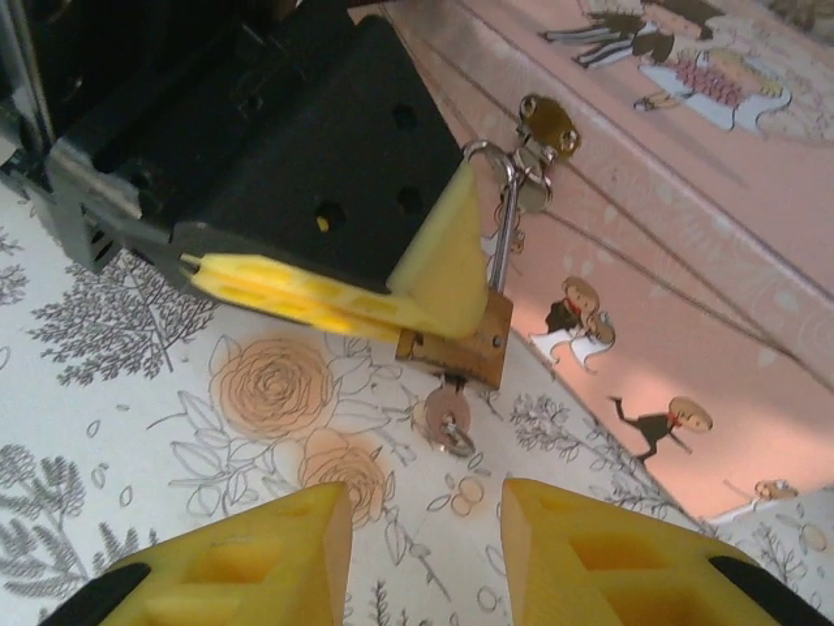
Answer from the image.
sideways offset of the box seen at [705, 361] from fingertips: 81 mm right
the box seen at [705, 361] forward distance from tips along the gripper's pointing direction: 56 mm
